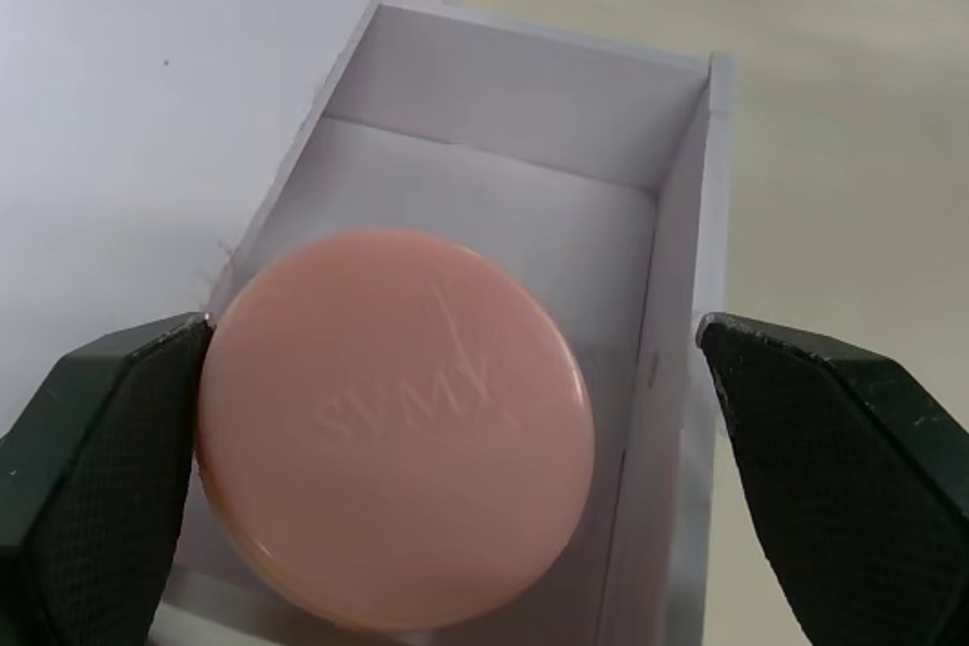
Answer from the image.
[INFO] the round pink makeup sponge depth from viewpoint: 85 mm
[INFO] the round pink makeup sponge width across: 48 mm
